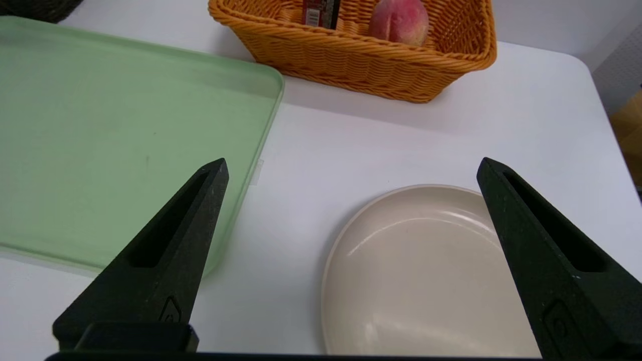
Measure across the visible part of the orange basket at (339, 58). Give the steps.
Actual span ≈ 26.4 cm
Edge pixels: (250, 51), (496, 51)
Span in the image = 496 - 250 = 246 px
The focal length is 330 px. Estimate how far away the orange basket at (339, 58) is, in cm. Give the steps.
Distance = focal length × actual span / span in the image = 330 × 26.4 / 246 = 35.4 cm
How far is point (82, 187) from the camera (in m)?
0.30
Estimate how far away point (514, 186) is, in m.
0.11
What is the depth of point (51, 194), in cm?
29.2
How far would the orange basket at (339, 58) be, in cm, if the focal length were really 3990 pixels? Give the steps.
Distance = focal length × actual span / span in the image = 3990 × 26.4 / 246 = 428.2 cm
